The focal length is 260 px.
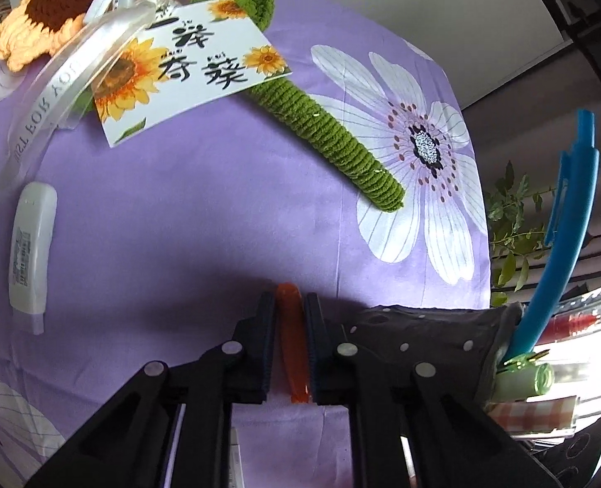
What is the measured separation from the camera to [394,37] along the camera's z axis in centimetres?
24.7

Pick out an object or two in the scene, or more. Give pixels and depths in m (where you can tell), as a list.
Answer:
- green stem (333,131): 0.138 m
- cup (425,338): 0.092 m
- orange pen (292,338): 0.119 m
- crocheted sunflower (64,10)
- card (192,73): 0.104 m
- white correction tape (32,251)

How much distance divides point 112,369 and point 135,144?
122 mm

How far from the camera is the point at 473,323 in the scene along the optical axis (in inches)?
3.09

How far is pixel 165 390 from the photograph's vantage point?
62mm

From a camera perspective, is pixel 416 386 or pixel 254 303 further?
pixel 254 303

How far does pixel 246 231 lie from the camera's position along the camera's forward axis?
0.435 feet

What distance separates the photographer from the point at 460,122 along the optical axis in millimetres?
256

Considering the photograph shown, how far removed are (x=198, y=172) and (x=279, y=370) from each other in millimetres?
117

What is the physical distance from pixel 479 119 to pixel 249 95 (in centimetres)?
81.8

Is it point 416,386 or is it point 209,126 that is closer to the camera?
point 416,386

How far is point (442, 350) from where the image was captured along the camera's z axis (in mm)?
80

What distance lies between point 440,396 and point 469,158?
288 millimetres

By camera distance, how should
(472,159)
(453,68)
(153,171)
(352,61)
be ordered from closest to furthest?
(153,171) → (352,61) → (472,159) → (453,68)

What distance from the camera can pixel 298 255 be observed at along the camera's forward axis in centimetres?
14.2

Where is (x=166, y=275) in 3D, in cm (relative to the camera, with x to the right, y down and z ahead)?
(-6.6, 1.6, 11.3)

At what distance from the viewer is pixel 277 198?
0.468 ft

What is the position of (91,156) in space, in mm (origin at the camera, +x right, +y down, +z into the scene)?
(-117, -48, 101)
